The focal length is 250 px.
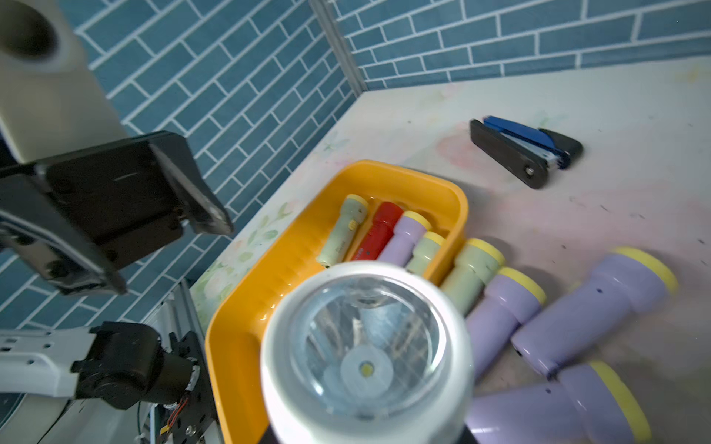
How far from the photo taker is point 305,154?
787mm

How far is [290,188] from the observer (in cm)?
66.4

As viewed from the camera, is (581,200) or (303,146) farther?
(303,146)

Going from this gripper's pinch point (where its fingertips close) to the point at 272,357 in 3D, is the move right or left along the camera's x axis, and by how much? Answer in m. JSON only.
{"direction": "left", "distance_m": 0.026}

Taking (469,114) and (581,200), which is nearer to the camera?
(581,200)

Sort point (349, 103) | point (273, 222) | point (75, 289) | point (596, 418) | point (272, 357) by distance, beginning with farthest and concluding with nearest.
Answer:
point (349, 103), point (273, 222), point (596, 418), point (75, 289), point (272, 357)

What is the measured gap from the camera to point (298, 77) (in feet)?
2.322

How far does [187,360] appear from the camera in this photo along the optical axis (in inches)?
16.16

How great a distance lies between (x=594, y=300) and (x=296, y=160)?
734mm

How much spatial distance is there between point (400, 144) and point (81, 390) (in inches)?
23.69

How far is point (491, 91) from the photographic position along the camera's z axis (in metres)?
0.482

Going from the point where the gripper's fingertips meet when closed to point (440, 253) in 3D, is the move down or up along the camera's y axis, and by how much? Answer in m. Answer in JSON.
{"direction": "up", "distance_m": 0.028}

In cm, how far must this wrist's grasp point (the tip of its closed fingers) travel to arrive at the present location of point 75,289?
16.8

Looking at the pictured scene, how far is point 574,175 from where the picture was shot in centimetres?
31.1

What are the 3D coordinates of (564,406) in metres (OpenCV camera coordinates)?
(0.148, 0.119, 0.179)

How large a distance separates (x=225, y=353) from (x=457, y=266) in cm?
33.3

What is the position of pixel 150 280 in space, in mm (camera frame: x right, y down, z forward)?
(-502, 113, 601)

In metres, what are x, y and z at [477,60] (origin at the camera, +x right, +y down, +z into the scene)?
(0.256, -0.342, 0.539)

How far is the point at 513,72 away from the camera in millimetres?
510

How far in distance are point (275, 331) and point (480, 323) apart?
21.6 centimetres

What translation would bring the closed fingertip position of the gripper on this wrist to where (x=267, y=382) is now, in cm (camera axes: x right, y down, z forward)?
(-2.6, -1.1, -2.6)

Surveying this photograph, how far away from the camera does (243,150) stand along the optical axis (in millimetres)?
670

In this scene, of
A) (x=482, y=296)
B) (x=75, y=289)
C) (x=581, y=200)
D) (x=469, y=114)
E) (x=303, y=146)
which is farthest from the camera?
(x=303, y=146)

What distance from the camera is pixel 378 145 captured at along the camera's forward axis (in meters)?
0.568

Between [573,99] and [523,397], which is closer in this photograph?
[523,397]

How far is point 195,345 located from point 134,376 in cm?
12.4

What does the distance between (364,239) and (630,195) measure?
11.92 inches
